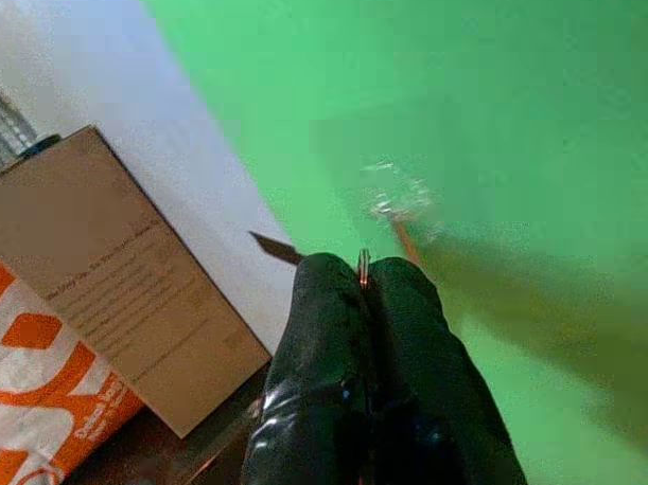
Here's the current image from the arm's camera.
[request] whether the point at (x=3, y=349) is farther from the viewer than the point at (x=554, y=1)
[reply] Yes
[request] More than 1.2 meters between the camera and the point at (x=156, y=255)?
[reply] No
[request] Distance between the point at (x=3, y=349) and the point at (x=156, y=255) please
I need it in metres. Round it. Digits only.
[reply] 0.26
